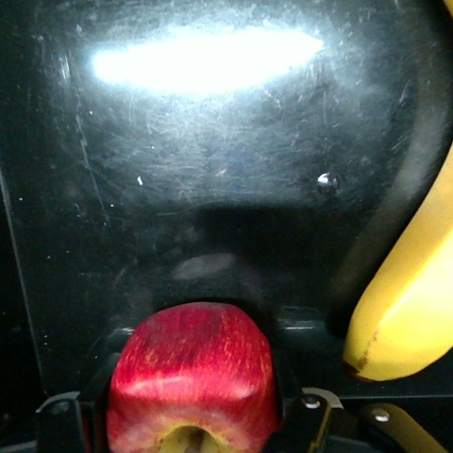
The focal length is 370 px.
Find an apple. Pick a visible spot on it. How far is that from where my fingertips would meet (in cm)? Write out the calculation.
Where the fingertips would meet: pixel (198, 368), depth ≈ 16.4 cm
Apple: pixel (192, 386), depth ≈ 11.7 cm
Ahead = object depth - fingertip depth = 11.7 - 16.4 = -4.7 cm
Right of the fingertips ≈ 0.1 cm
Down from the fingertips ≈ -1.2 cm
Total distance = √(ahead² + right² + down²) = √((-4.7)² + 0.1² + (-1.2)²) = 4.9 cm
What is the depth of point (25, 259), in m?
0.174
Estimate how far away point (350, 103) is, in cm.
15.1
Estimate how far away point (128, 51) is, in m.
0.151
